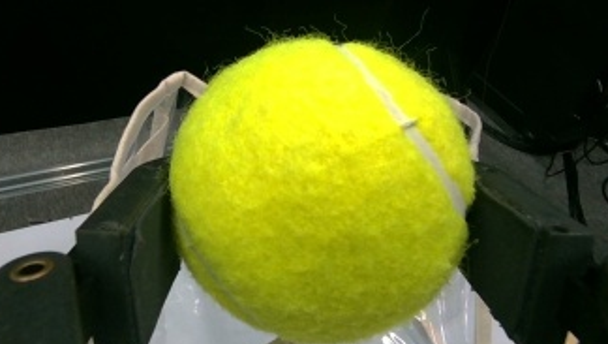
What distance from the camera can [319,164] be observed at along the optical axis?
6.5 cm

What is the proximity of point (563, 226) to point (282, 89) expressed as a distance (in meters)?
0.05

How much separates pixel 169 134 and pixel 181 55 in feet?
3.53

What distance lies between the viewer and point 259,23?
125.6 centimetres

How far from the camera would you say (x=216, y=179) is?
0.229 feet

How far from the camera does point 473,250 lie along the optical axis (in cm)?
8.8

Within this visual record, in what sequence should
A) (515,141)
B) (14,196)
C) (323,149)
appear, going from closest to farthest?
(323,149) → (14,196) → (515,141)

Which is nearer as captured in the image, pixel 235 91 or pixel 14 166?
pixel 235 91

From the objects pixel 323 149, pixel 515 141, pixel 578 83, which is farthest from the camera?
pixel 515 141

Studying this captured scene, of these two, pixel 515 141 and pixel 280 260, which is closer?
pixel 280 260

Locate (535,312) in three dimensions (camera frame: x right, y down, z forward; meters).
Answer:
(0.039, 0.024, 0.072)

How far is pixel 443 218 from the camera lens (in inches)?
2.91

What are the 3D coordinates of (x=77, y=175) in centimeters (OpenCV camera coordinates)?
(-71.0, 1.2, 123.5)

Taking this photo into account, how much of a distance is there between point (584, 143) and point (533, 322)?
71.33 inches

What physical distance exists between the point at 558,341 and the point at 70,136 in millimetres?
1497

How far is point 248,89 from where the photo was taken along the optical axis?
71 mm

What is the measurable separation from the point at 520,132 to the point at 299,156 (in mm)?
1687

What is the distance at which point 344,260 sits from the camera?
69 mm

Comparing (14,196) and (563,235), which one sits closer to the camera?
(563,235)

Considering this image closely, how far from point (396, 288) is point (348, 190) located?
2.2 cm

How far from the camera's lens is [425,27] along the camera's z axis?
1370mm

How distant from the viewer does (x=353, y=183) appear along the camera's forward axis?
65mm

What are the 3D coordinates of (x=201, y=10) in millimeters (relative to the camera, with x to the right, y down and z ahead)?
(-298, -471, 1156)
